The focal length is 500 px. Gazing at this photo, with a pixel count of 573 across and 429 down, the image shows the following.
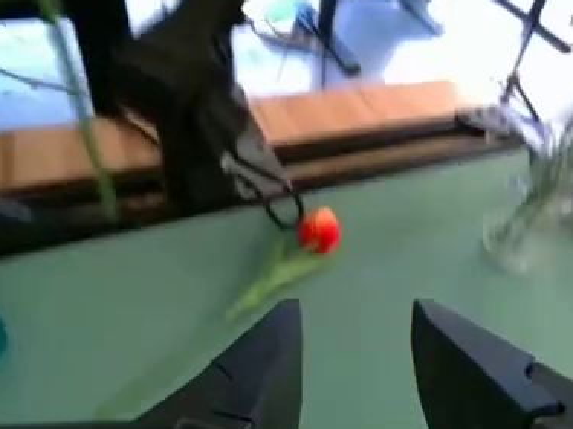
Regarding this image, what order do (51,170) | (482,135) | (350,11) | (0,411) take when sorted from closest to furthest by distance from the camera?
1. (0,411)
2. (51,170)
3. (482,135)
4. (350,11)

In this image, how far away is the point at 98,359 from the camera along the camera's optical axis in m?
0.360

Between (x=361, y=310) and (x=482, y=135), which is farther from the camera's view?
(x=482, y=135)

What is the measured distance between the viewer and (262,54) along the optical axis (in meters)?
2.427

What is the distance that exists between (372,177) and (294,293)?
168 millimetres

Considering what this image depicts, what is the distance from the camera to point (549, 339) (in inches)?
15.54

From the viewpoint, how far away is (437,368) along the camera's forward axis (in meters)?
0.087

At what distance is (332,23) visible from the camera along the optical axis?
98.65 inches

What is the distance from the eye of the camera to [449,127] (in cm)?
56.9

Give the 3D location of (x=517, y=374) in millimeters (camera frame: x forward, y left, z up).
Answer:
(68, -33, -23)

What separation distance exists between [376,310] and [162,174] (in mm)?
235

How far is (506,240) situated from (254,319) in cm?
23.5

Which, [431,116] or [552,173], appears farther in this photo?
[431,116]

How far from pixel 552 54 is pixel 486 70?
522 mm

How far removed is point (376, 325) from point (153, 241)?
0.201 m

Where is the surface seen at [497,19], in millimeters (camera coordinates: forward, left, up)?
(2933, -1268, 1174)

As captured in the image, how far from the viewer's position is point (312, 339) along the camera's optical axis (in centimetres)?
38.2

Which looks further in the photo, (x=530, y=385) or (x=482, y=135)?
(x=482, y=135)

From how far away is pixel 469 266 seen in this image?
0.445 metres

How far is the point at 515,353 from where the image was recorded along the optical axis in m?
0.075

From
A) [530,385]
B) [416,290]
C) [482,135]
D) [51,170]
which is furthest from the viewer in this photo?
[482,135]

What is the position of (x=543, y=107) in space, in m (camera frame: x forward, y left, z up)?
(2.286, -1.218, 0.507)

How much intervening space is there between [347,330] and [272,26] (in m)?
2.469
